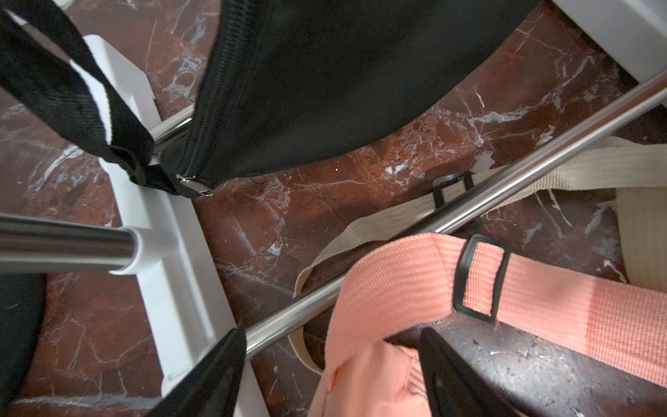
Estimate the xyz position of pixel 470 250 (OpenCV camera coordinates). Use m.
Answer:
(0.082, 0.024, 0.139)

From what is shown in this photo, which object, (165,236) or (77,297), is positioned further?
(77,297)

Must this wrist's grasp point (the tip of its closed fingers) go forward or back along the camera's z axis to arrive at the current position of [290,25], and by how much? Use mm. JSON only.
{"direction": "back", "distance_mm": 19}

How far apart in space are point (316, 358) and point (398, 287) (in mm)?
94

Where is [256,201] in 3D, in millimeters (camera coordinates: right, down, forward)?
(-63, -5, 195)

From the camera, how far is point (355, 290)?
0.108 m

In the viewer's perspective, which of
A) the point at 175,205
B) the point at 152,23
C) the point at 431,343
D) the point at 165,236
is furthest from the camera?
the point at 152,23

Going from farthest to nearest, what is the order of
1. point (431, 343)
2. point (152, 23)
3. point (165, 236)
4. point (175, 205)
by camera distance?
point (152, 23) → point (175, 205) → point (165, 236) → point (431, 343)

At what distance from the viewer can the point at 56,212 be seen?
0.708 feet

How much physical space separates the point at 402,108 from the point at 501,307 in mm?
131

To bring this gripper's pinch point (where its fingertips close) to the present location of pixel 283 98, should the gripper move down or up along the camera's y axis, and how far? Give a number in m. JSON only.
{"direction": "up", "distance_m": 0.097}

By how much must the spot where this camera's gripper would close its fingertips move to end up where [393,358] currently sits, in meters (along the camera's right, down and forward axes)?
(0.032, 0.024, 0.028)

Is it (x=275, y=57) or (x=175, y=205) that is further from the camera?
(x=175, y=205)

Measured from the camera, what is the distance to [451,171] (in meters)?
0.181

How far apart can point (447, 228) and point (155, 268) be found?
0.591ft

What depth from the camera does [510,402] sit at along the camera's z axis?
0.146 metres

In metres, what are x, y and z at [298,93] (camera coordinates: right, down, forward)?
(-0.016, -0.049, 0.107)

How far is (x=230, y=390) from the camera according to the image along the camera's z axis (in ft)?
0.273

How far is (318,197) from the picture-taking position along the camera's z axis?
189 millimetres

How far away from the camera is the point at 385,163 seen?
189 millimetres

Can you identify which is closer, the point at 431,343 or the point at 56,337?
the point at 431,343

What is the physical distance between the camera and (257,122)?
115mm

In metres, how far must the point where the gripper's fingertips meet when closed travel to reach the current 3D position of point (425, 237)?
0.066

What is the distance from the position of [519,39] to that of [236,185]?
0.268 m

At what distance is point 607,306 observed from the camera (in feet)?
0.434

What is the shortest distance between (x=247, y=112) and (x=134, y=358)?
20.1cm

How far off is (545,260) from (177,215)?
0.865ft
